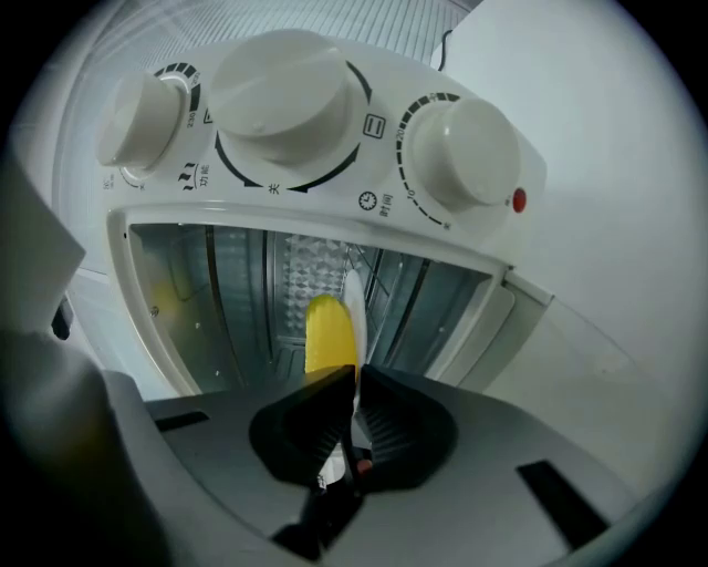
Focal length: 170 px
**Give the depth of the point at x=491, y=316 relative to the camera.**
approx. 9.2 cm

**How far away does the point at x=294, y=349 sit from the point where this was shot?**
approx. 36.6 cm

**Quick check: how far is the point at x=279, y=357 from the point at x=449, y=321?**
approx. 35.5 cm

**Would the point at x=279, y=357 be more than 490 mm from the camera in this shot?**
no

